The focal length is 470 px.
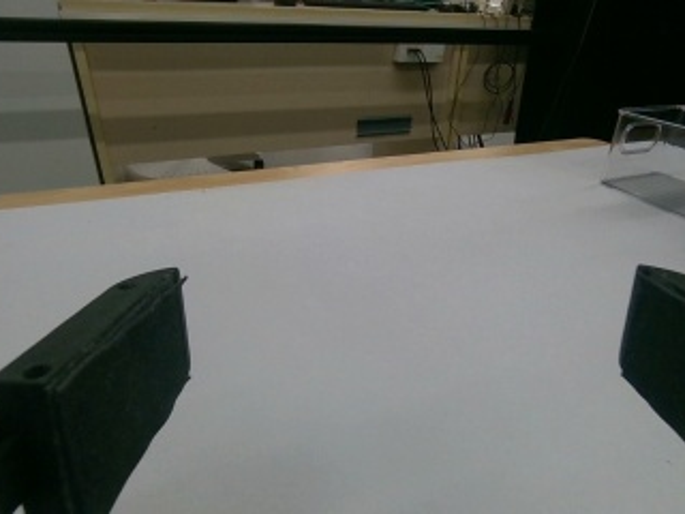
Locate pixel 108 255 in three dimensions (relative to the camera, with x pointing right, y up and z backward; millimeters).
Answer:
(-154, 1, -309)

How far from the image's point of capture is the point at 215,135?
1.43 metres

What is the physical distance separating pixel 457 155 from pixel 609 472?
0.48 m

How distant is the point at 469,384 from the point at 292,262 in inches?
5.66

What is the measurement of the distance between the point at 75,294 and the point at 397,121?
1498mm

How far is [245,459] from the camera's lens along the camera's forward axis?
0.18 m

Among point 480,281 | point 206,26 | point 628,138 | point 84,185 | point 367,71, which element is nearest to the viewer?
point 480,281

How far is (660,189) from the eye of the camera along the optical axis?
1.349ft

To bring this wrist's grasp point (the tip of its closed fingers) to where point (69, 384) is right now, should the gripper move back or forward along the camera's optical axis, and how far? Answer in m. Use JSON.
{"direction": "back", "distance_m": 0.055}

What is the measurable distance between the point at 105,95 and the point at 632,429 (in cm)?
141.4

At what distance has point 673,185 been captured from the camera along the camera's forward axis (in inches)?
15.76

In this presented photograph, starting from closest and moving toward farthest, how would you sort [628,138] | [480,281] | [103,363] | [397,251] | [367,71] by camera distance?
[103,363], [480,281], [397,251], [628,138], [367,71]

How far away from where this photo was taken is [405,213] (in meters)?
0.39

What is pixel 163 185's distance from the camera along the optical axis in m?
0.48

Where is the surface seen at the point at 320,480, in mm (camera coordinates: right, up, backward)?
(-8, -82, -170)

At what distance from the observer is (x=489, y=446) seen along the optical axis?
0.18 metres

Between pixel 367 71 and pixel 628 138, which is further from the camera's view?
pixel 367 71

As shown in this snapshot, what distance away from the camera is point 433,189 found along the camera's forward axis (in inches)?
17.21

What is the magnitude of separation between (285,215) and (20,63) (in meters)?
1.15

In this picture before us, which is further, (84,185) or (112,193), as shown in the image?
(84,185)

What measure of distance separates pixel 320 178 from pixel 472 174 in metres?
0.16

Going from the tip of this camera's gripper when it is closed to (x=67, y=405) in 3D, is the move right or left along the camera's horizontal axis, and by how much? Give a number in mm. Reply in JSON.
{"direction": "left", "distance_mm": 47}

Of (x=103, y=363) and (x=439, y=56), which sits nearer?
(x=103, y=363)

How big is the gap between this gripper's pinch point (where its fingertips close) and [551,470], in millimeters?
118

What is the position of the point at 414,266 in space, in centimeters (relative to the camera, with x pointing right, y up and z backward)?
(4.8, -0.6, -31.0)

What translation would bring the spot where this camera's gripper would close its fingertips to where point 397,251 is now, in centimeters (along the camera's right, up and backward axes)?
(2.6, 1.1, -21.4)

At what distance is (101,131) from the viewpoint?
1308 mm
